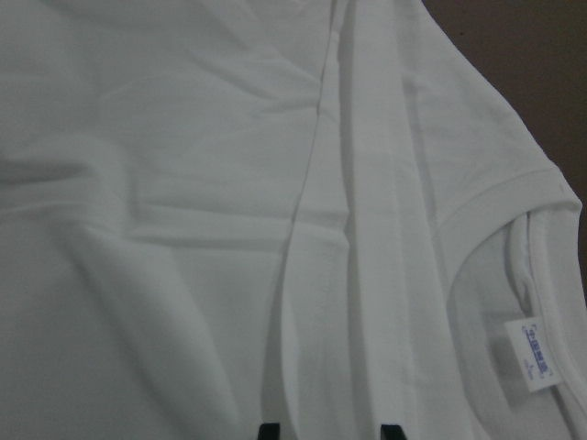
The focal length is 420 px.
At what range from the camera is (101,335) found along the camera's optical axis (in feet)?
0.606

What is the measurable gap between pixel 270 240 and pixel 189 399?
79 mm

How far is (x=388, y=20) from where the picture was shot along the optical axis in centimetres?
27.5

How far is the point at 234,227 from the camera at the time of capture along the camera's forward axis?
211mm

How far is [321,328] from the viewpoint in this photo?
0.194m

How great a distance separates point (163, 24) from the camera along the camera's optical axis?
0.843 feet

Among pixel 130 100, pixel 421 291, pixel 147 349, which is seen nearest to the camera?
pixel 147 349

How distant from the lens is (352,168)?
0.231 m

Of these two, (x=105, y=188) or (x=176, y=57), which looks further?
(x=176, y=57)

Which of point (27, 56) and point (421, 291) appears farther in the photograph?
point (27, 56)

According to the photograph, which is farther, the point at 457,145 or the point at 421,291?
the point at 457,145

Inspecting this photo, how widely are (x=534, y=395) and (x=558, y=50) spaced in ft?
0.725

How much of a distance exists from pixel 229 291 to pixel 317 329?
0.146 feet

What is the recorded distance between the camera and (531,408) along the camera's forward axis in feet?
0.620

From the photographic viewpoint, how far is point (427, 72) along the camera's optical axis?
0.262 meters

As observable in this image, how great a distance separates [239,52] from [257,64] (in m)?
0.013

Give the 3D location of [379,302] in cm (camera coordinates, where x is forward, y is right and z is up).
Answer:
(20.2, 4.0, -4.0)

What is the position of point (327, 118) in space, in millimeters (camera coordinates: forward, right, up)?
(242, 19, 57)

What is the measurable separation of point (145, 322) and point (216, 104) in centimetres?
12.4

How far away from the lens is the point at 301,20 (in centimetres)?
26.8

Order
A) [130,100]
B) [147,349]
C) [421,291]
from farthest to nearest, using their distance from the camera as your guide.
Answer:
[130,100]
[421,291]
[147,349]

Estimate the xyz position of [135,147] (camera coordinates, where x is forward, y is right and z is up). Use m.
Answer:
(0.224, -0.084, 0.038)

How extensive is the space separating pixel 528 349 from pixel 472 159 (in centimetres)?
10.4
